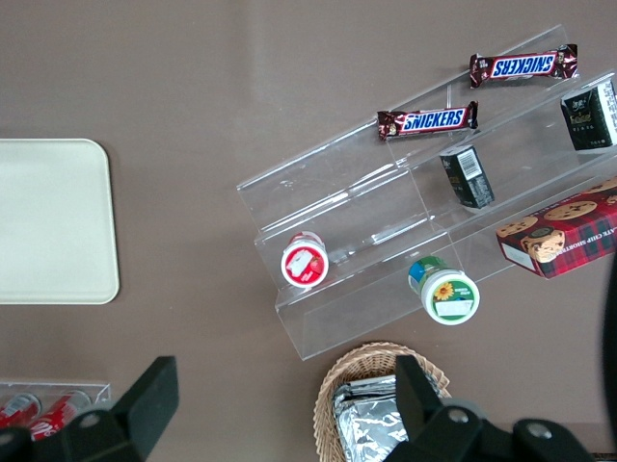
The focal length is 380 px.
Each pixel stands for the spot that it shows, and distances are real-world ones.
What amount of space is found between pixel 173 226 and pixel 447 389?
50.2 centimetres

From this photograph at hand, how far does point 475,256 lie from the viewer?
501 millimetres

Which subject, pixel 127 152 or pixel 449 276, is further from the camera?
pixel 127 152

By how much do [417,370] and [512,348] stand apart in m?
0.58

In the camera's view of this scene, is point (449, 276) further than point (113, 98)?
No

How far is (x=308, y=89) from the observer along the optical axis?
551 millimetres

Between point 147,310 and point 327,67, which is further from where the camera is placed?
point 147,310

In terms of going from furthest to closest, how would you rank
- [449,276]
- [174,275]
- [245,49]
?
[174,275] → [245,49] → [449,276]

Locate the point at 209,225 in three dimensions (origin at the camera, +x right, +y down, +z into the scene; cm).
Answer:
(-16.0, -0.4, 58.6)

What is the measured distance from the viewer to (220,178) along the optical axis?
0.57 m

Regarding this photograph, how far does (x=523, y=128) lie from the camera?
21.75 inches

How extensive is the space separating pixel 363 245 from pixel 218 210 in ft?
0.75

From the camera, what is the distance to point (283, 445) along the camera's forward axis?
64.3 cm

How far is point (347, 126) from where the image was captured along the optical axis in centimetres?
55.5

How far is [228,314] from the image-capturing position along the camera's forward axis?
23.99 inches

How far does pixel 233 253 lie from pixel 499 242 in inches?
14.59

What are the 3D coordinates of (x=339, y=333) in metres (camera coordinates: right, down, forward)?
(0.033, 0.139, 0.503)

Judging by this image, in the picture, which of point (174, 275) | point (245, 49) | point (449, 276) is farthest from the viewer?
point (174, 275)

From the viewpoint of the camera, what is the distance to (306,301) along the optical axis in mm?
582

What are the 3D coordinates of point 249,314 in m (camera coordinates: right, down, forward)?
(-0.104, 0.138, 0.609)

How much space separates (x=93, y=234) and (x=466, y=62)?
60.7cm

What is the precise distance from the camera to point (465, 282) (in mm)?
345

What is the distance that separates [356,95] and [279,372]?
44.8 centimetres
